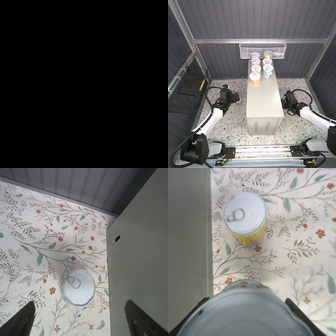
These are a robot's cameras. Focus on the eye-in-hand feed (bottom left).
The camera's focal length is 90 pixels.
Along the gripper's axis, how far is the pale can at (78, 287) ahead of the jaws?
9.3 centimeters
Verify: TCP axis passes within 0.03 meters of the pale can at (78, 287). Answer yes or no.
no
